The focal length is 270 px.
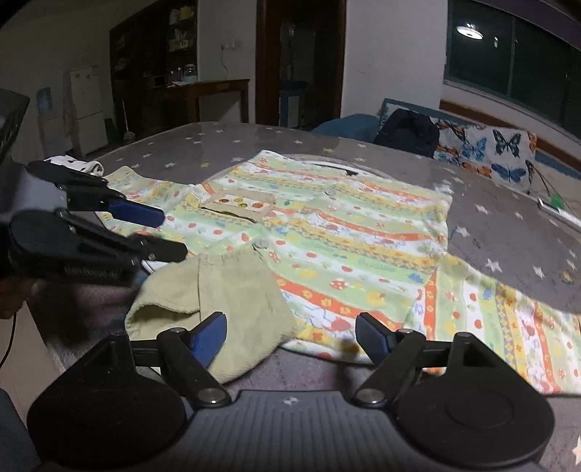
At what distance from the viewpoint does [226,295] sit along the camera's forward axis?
195 mm

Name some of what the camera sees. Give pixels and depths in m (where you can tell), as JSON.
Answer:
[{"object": "dark backpack", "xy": [407, 133], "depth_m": 1.227}, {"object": "white polka-dot cloth", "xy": [78, 165]}]

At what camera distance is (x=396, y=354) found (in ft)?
0.255

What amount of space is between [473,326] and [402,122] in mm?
1377

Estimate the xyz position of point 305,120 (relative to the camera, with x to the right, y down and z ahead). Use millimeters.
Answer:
(207, -1855, 3498)

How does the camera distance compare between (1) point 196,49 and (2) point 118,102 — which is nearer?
(1) point 196,49

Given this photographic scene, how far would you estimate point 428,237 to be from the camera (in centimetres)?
25.5

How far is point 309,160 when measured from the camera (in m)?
0.466

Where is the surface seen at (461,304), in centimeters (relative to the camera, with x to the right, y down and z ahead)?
(14.4, 4.5, 19.1)

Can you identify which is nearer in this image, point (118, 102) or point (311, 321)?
point (311, 321)

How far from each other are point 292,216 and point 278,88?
8.710 ft

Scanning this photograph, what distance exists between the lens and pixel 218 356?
142 mm

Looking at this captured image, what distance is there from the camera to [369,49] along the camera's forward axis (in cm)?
155.9

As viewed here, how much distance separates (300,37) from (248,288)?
4233 mm

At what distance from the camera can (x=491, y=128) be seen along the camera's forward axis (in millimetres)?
1259

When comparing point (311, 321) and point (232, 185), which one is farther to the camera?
point (232, 185)

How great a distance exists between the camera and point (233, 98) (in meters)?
2.357

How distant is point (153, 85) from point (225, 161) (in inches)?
163.38
